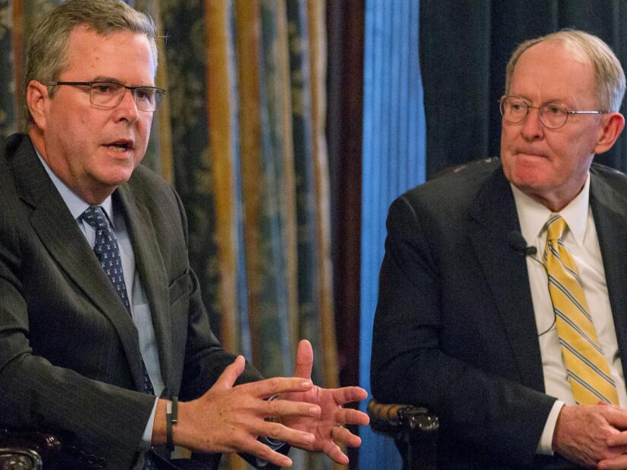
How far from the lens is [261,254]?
7.21m

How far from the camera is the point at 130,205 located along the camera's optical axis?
15.5 ft

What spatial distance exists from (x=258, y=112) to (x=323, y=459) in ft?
3.97

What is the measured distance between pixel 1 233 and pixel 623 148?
4.22 metres

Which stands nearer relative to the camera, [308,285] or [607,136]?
[607,136]

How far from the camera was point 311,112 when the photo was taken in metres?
7.42

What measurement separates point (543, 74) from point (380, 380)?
0.88m

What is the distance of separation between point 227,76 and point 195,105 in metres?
0.13

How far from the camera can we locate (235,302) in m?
7.04

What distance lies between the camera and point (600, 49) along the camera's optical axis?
5737 millimetres

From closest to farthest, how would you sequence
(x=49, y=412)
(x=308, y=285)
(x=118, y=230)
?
(x=49, y=412)
(x=118, y=230)
(x=308, y=285)

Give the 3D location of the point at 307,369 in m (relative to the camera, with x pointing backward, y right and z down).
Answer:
(-4.44, -0.01, 0.27)

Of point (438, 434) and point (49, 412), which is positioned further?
point (438, 434)

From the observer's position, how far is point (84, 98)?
4401 mm

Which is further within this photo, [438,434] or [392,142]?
[392,142]

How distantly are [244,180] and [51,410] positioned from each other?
3.33 meters

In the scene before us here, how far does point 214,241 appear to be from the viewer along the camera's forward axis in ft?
22.8

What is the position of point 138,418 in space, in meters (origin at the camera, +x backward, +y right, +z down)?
(-3.97, -0.31, 0.32)

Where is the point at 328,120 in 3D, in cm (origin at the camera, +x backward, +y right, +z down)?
(-776, 5, -40)

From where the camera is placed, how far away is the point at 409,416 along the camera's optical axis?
5018 millimetres

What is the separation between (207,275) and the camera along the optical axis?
697 centimetres

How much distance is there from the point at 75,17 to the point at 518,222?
157 cm

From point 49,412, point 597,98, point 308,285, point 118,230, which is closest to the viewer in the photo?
point 49,412
